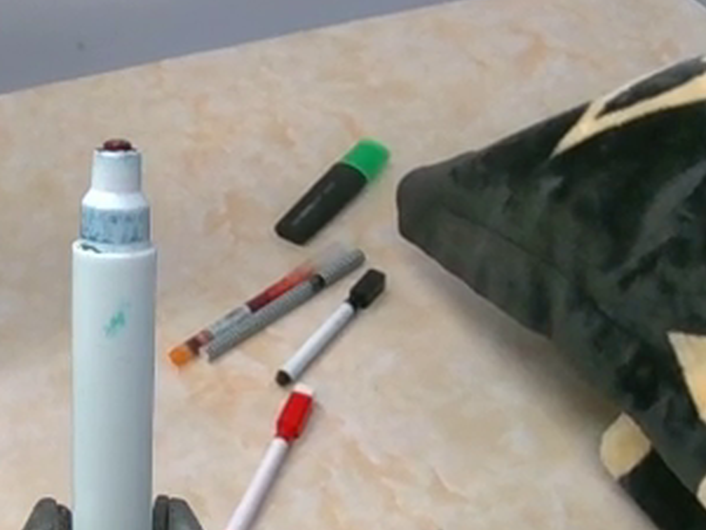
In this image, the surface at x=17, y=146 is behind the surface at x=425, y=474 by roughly 0.20 metres.
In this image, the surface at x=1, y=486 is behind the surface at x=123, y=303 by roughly 0.42 metres.
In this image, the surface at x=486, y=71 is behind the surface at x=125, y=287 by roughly 0.74 metres.
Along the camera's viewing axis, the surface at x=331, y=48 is 0.86 metres out.
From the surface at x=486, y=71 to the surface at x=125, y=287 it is 0.76 metres.
